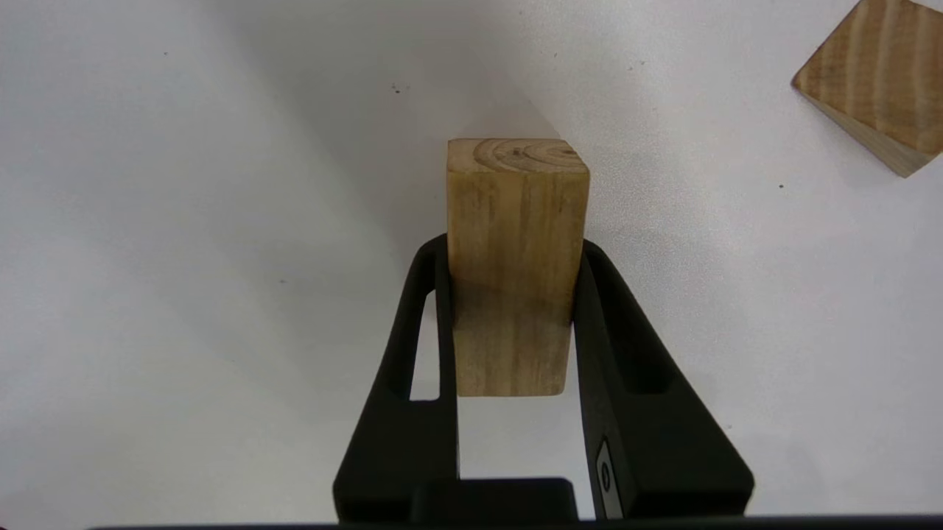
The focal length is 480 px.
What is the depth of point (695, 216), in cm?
13.3
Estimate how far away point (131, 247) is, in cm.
12.7
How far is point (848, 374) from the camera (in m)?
0.166
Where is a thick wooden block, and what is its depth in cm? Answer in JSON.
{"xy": [519, 179], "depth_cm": 9.3}
